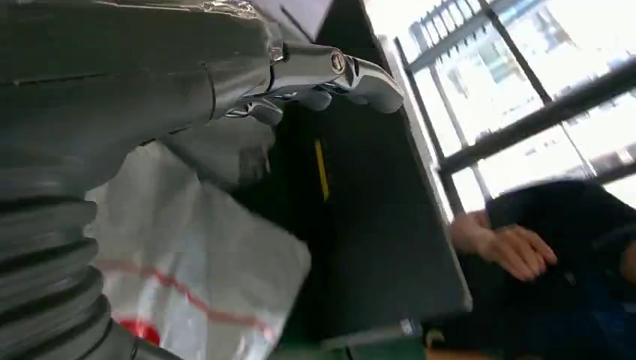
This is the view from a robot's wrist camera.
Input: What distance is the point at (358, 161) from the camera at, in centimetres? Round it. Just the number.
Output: 32
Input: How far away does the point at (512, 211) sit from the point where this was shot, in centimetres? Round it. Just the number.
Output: 82
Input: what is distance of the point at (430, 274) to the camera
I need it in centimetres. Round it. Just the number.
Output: 22
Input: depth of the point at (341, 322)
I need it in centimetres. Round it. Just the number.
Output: 32
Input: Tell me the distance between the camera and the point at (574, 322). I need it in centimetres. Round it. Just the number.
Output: 64
